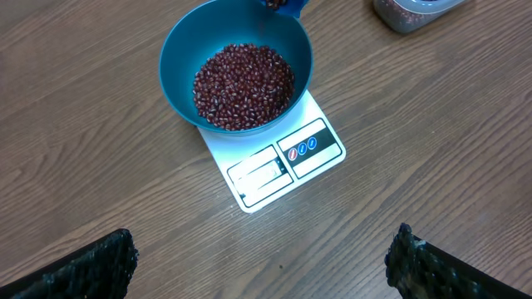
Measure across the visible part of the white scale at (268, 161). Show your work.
True size ≈ 15.1 cm
Edge pixels: (222, 173), (326, 118)
Size in the image = √((326 − 222)² + (173 − 118)²) = 118 px
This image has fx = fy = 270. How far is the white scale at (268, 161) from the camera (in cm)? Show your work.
Depth = focal length × true size / size in the image = 270 × 15.1 / 118 = 34.6 cm
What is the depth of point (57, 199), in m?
0.363
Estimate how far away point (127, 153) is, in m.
0.376
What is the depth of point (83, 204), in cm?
35.9
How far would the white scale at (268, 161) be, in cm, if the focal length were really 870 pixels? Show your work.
Depth = focal length × true size / size in the image = 870 × 15.1 / 118 = 111.3 cm
